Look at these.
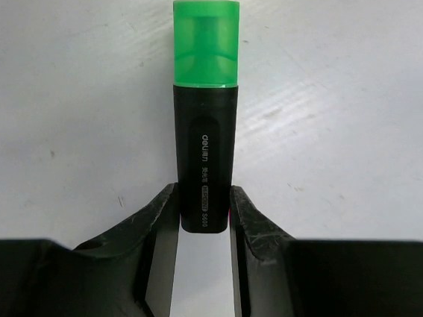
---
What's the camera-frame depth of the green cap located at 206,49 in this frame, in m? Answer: The depth is 0.114m.
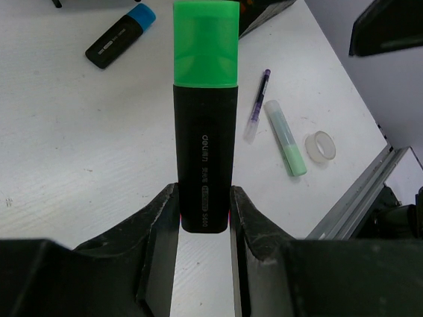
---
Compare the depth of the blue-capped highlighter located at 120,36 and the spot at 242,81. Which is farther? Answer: The spot at 242,81 is deeper.
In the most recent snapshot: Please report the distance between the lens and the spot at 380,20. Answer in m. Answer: Around 0.107m.
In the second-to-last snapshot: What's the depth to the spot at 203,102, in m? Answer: Around 0.121m.
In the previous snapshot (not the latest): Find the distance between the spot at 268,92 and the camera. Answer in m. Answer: 0.170m.
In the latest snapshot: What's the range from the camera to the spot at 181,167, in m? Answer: Approximately 0.136m.
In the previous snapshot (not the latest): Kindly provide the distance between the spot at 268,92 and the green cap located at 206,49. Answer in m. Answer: I get 0.067m.
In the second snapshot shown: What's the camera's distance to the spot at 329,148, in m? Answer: Roughly 0.476m from the viewpoint.
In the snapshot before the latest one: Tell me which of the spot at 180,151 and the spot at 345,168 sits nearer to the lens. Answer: It's the spot at 180,151.
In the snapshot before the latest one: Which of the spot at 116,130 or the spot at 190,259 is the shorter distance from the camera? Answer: The spot at 116,130 is closer to the camera.
